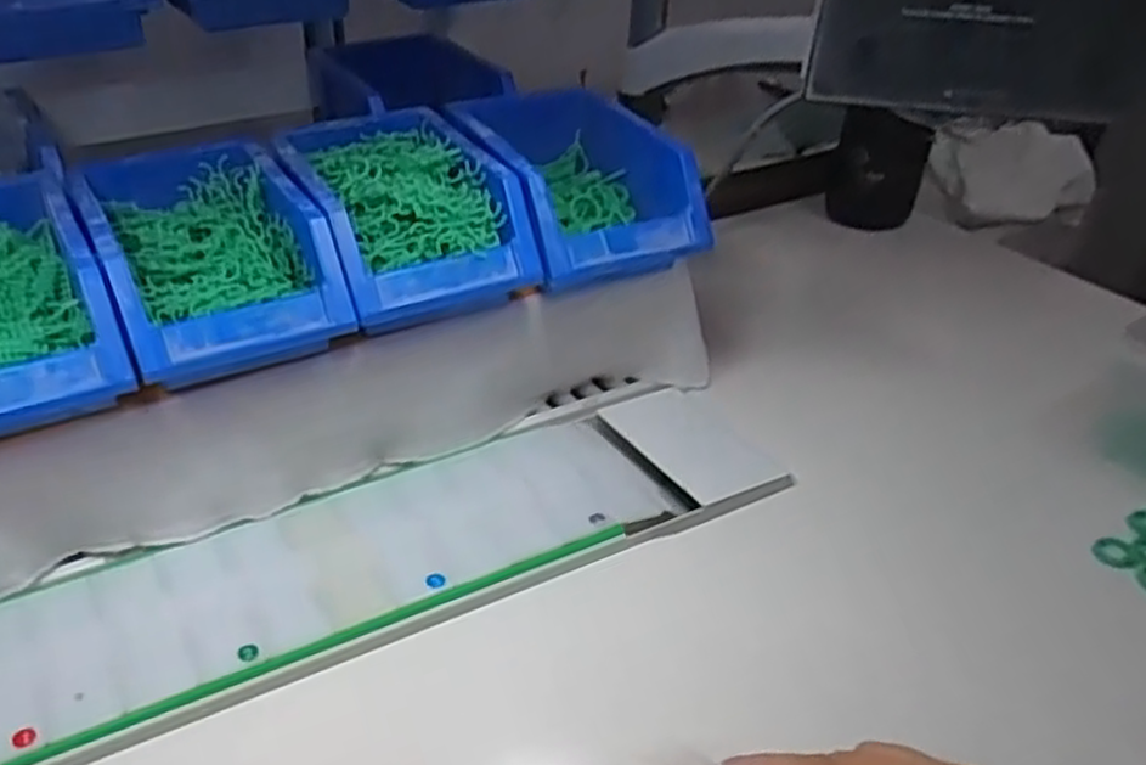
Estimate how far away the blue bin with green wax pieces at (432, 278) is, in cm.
59.3
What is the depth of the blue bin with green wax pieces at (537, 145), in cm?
63.2
